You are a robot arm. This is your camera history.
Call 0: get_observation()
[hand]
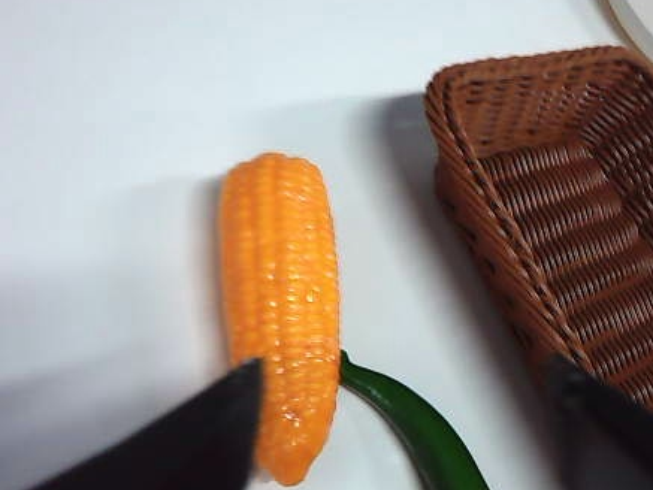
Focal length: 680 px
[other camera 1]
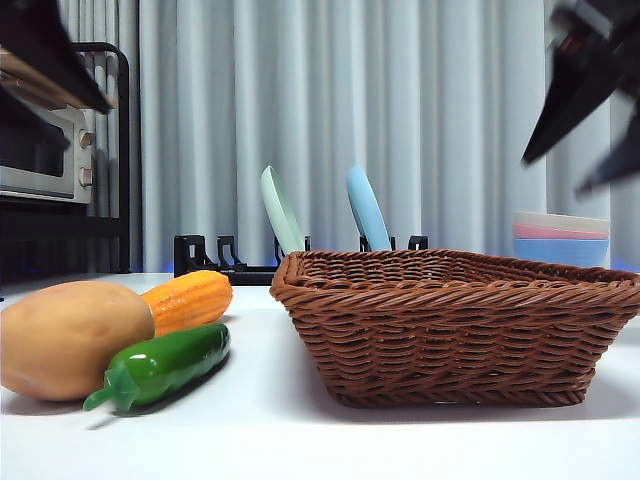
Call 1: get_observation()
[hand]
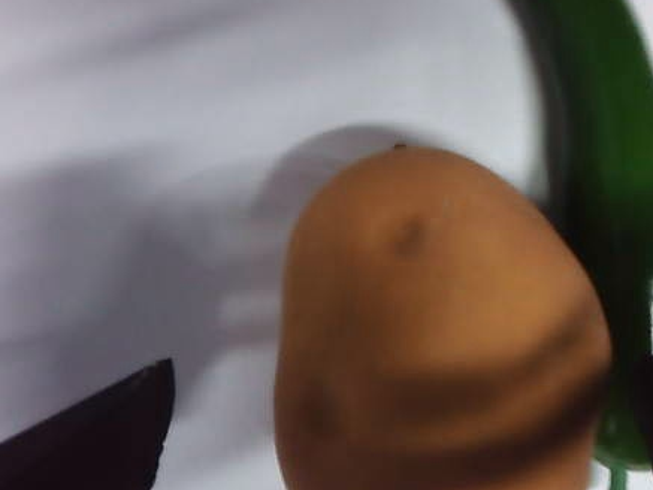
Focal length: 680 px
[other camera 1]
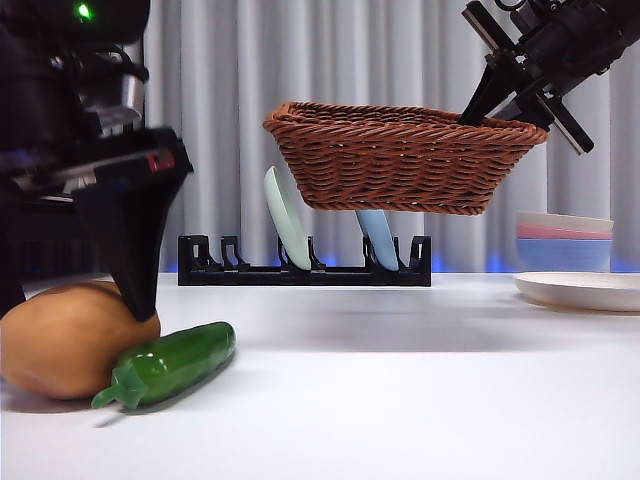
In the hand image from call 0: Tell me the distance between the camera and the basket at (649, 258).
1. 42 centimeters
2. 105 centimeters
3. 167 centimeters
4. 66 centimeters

1

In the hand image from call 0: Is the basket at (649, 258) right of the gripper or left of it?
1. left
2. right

2

